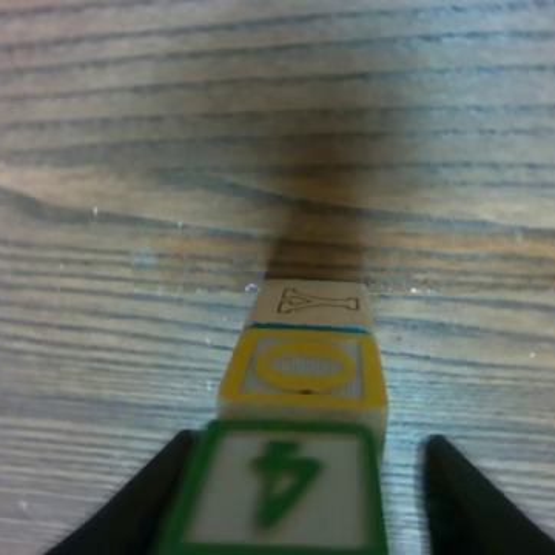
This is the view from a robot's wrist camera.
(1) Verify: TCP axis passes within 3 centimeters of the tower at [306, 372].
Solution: yes
